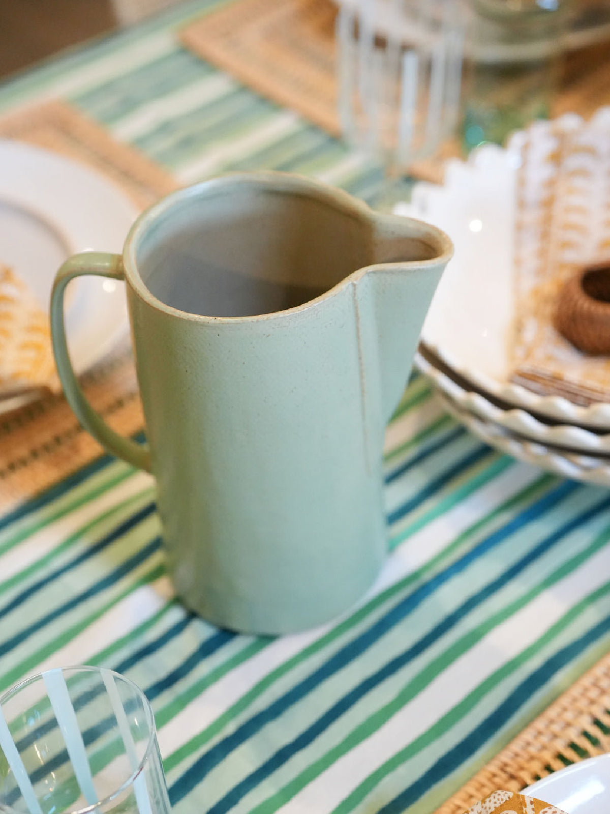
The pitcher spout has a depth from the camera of 24.0 inches.
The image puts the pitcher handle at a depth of 26.4 inches.
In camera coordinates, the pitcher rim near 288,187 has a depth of 25.5 inches.
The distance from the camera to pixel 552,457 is 27.1 inches.
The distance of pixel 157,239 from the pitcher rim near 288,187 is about 2.7 inches.
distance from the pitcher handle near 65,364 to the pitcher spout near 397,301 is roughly 6.8 inches
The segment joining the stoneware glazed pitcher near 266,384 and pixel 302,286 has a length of 4.5 inches.
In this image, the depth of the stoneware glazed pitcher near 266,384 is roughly 23.2 inches.
